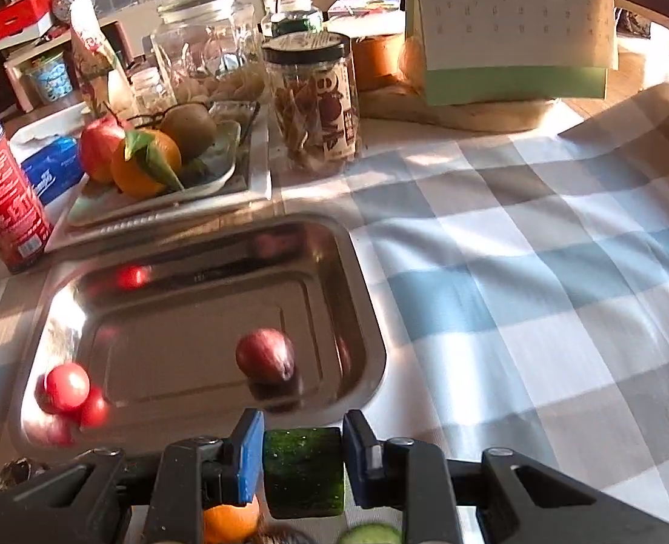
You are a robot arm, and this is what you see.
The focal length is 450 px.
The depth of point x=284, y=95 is 40.1 cm.
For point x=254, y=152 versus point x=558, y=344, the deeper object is point x=254, y=152.
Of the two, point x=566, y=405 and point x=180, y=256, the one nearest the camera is point x=566, y=405.
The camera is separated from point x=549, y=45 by 42.2 cm.
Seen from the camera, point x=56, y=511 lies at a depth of 5.6 cm.
